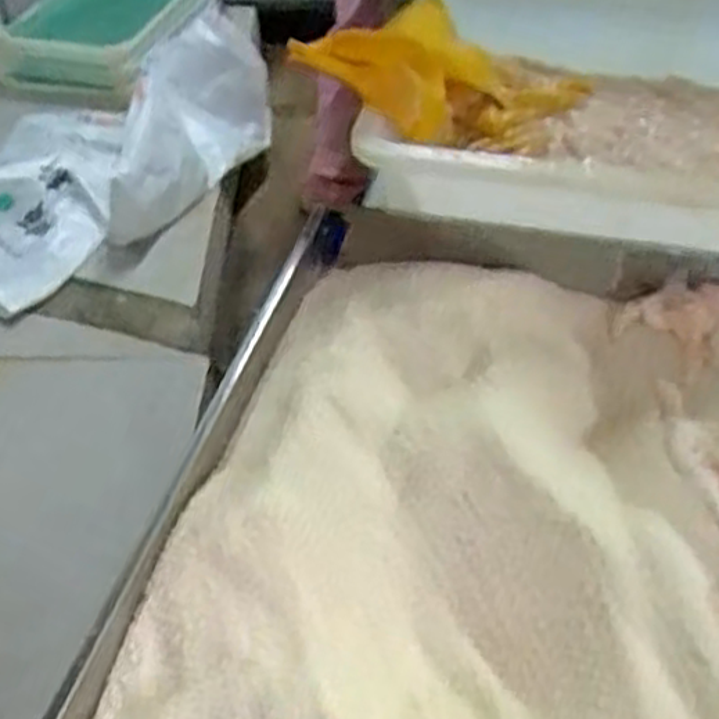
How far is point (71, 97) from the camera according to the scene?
256.6cm

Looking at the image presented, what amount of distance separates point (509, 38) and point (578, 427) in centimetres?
57.8

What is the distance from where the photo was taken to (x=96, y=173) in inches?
83.06

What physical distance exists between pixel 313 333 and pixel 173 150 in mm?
1517

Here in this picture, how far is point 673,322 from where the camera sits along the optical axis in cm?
73.8

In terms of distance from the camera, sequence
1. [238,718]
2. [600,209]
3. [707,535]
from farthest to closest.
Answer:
1. [600,209]
2. [707,535]
3. [238,718]

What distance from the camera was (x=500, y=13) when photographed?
106.9cm

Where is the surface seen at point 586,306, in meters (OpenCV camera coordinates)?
(0.187, -0.043, 0.785)

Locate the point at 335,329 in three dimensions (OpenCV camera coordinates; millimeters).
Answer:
(-18, -24, 732)

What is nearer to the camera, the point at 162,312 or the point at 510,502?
the point at 510,502

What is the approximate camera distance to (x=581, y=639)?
56.2cm

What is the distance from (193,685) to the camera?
1.699ft

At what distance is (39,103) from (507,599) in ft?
8.081

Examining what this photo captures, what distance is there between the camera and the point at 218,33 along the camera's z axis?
7.779ft

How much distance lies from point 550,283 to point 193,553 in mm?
385

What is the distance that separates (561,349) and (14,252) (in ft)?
5.224

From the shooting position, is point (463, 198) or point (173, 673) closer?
point (173, 673)

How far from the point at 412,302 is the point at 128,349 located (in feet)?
4.038

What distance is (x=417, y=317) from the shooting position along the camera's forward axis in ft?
2.374

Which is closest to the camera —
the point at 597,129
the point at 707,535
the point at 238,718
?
the point at 238,718

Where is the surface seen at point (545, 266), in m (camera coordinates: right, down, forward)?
(0.152, -0.076, 0.784)

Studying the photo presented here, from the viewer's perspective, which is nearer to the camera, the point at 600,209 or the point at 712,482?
the point at 712,482

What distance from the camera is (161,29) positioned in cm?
259.6
